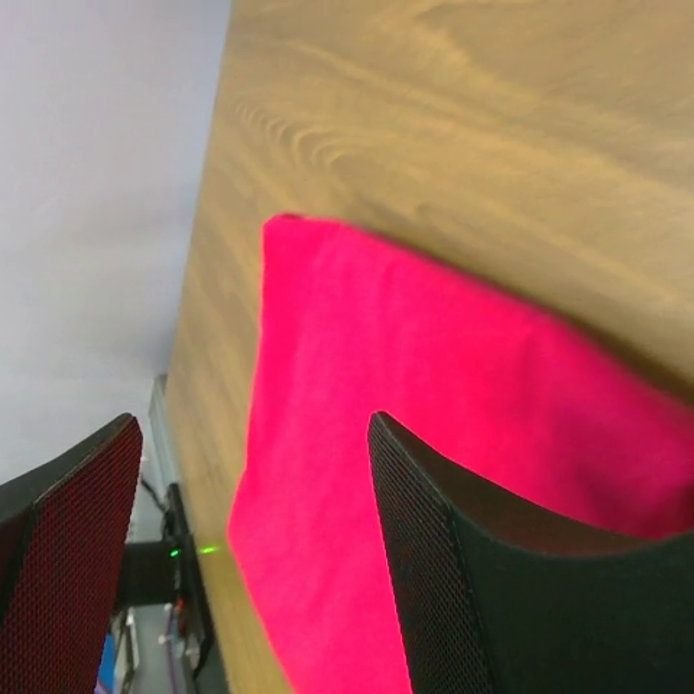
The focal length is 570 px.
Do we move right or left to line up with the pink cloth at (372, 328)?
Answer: The answer is right.
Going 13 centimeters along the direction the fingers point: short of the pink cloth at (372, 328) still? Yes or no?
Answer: no
